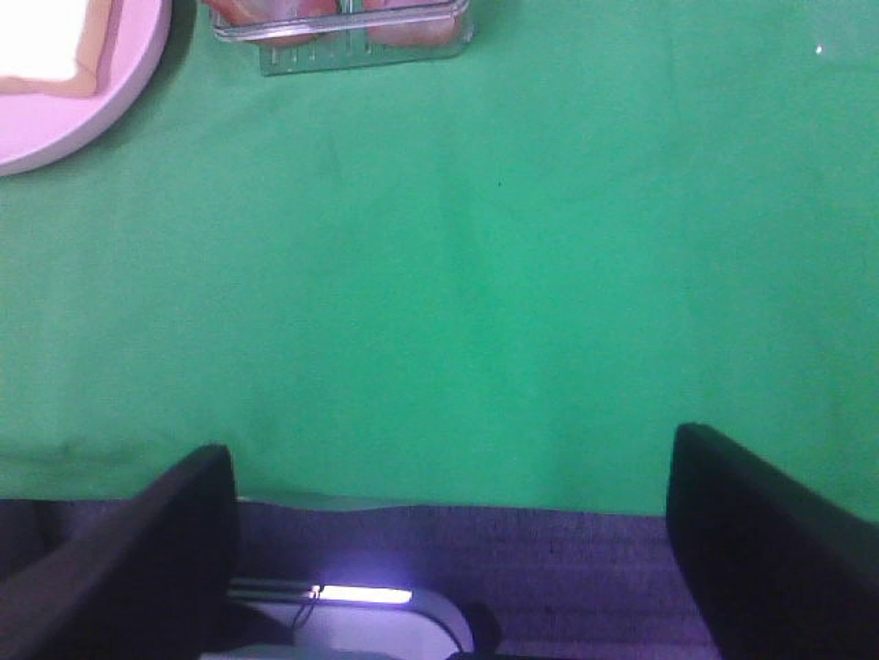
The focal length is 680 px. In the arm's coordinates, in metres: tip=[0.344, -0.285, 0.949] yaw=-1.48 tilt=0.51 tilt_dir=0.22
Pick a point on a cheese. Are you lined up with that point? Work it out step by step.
Cheese: at (50, 37)
Going straight down, the gripper lands at: (458, 431)
Gap right in the image: about -0.224 m
Gap up in the image: about 0.209 m
Image right, in the arm's axes = (cos(yaw), sin(yaw)) = (cos(-1.48), sin(-1.48)) = (0.091, -0.996)
Image up, in the arm's axes = (-sin(yaw), cos(yaw)) = (0.996, 0.091)
Move = gap right * image right + gap up * image up = -0.224 * (0.091, -0.996) + 0.209 * (0.996, 0.091) = (0.188, 0.242) m
Goal = tip + move = (0.344, -0.285) + (0.188, 0.242) = (0.532, -0.043) m
Length of the move = sqrt(0.188^2 + 0.242^2) = 0.306 m
Lined up (within 0.02 m)? 0.306 >= 0.02, so no
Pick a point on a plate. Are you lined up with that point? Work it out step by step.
Plate: at (44, 127)
Going straight down, the gripper lands at: (458, 431)
Gap right in the image: about -0.234 m
Gap up in the image: about 0.166 m
Image right, in the arm's axes = (cos(yaw), sin(yaw)) = (cos(-1.48), sin(-1.48)) = (0.091, -0.996)
Image up, in the arm's axes = (-sin(yaw), cos(yaw)) = (0.996, 0.091)
Move = gap right * image right + gap up * image up = -0.234 * (0.091, -0.996) + 0.166 * (0.996, 0.091) = (0.144, 0.248) m
Goal = tip + move = (0.344, -0.285) + (0.144, 0.248) = (0.488, -0.037) m
Length of the move = sqrt(0.144^2 + 0.248^2) = 0.287 m
Lined up (within 0.02 m)? 0.287 >= 0.02, so no
